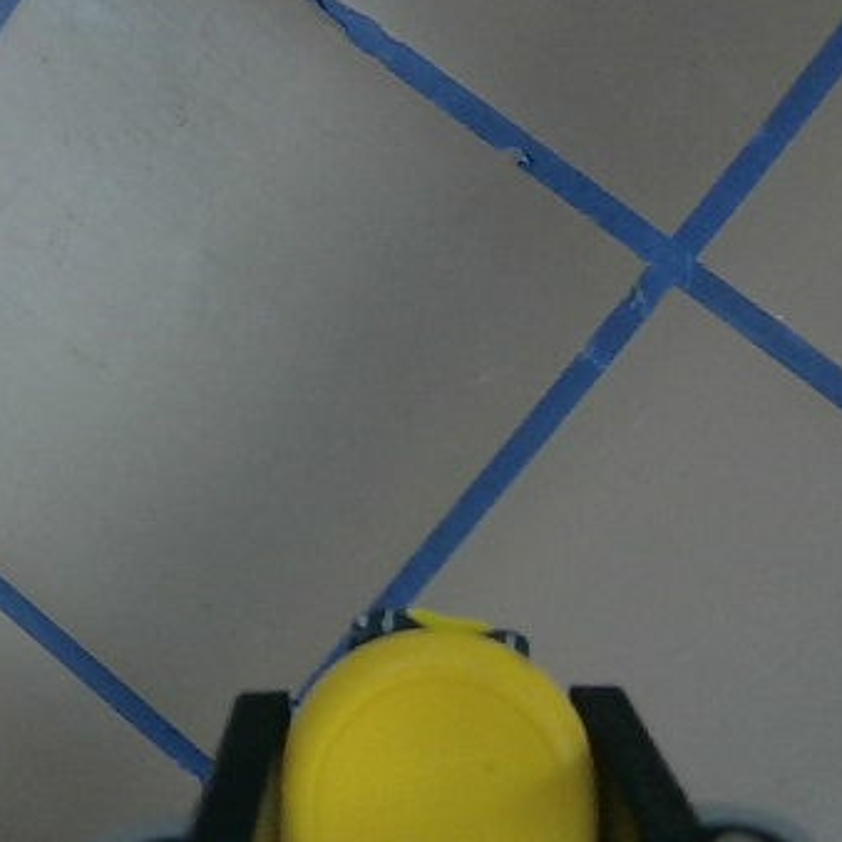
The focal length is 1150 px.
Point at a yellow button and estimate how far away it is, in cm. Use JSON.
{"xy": [438, 823], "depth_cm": 14.0}
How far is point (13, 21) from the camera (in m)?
0.41
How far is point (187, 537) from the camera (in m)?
0.41
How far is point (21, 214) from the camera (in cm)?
41.3
